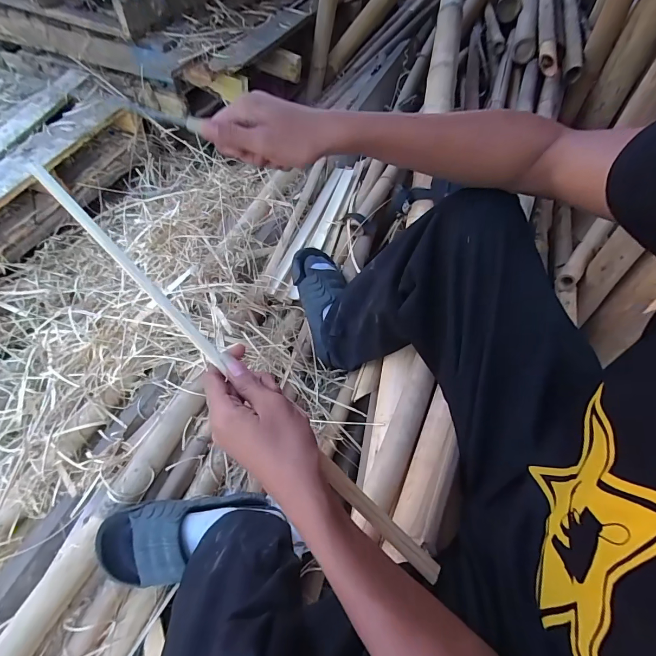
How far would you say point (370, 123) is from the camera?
1.124ft

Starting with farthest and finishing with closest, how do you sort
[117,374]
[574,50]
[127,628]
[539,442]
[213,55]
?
[574,50] → [213,55] → [117,374] → [127,628] → [539,442]

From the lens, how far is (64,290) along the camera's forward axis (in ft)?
2.991

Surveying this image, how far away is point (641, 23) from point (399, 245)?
1200 mm

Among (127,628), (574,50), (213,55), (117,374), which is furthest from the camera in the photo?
(574,50)

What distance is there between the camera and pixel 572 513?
0.263m

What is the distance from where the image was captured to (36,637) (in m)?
0.500

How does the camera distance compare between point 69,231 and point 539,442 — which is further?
point 69,231

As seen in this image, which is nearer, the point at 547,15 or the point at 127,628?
the point at 127,628

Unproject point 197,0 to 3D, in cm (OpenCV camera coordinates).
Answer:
(-38.7, -97.2, 109.3)

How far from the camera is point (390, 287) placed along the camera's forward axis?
1.651ft

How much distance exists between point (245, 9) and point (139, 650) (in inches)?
65.45

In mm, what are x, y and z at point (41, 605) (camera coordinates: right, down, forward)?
(-393, 381, 505)

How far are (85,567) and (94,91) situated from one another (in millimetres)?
1234

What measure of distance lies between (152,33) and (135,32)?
5.0 cm

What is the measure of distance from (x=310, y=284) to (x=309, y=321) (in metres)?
0.079

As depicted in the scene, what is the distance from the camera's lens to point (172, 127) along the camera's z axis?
3.871 ft

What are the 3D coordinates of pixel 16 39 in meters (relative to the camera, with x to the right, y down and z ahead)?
(-1.016, -0.940, 1.200)

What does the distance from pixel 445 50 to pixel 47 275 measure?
4.013 ft

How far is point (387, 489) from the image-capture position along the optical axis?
1.519 ft

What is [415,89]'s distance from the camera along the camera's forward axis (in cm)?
132.6

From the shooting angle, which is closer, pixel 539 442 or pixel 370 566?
pixel 370 566

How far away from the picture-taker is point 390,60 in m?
1.279
